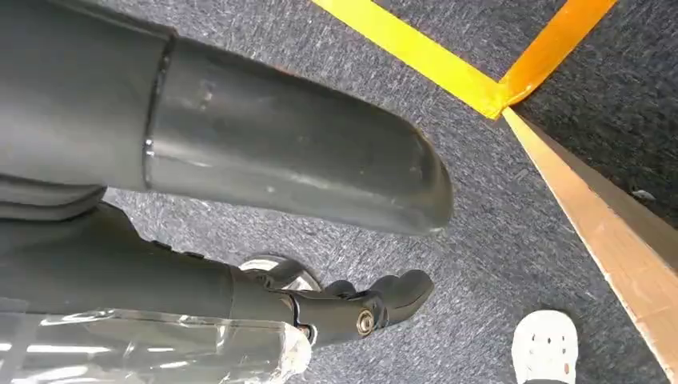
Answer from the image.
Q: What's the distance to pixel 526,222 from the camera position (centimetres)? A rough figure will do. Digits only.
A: 72
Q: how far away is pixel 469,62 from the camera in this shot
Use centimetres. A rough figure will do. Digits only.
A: 65
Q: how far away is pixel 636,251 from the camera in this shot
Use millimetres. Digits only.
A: 110
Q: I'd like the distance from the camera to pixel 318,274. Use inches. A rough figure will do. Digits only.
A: 37
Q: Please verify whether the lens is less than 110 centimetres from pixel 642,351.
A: yes
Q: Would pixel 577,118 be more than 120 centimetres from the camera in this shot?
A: no
